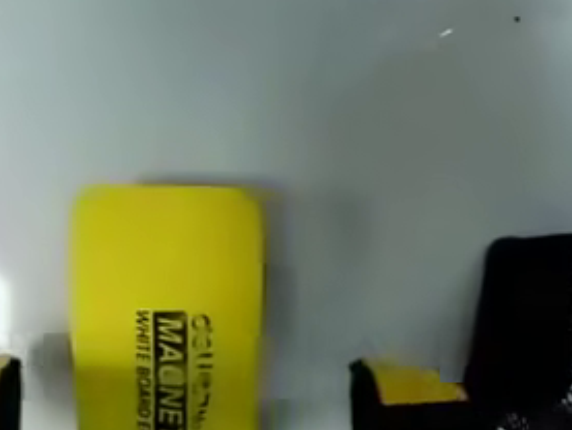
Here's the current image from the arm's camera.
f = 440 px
less depth (point column 370, row 298 vs the eraser at column 166, row 377) ... the eraser at column 166, row 377
less depth (point column 250, row 3 vs point column 459, row 75) ... point column 250, row 3
less depth (point column 426, row 58 vs point column 203, row 40) ... point column 203, row 40
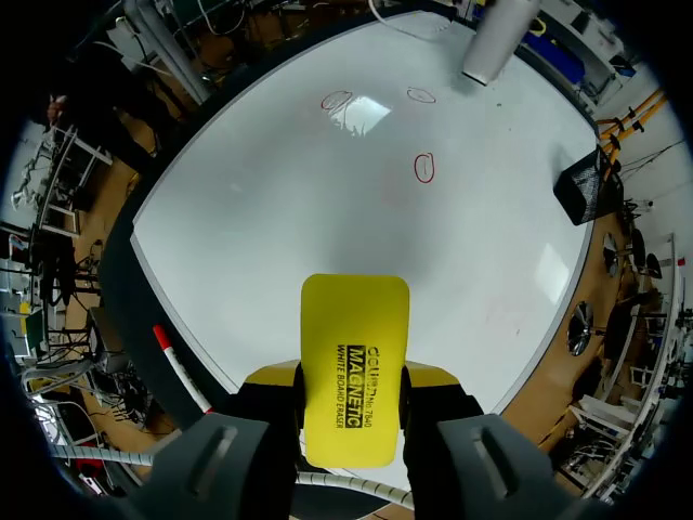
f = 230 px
less depth (point column 180, row 209 vs the eraser at column 353, row 367) ... the eraser at column 353, row 367
